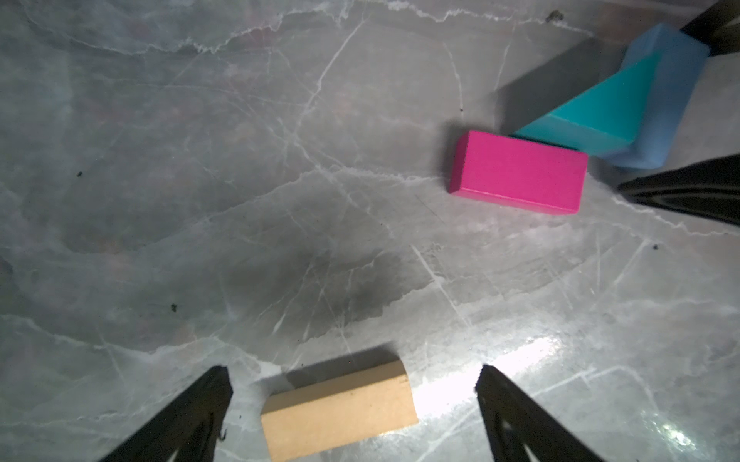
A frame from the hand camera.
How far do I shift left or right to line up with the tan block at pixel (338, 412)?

Left by 11 millimeters

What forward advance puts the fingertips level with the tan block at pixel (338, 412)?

15 millimeters

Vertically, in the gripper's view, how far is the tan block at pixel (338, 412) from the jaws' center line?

Down by 45 millimeters

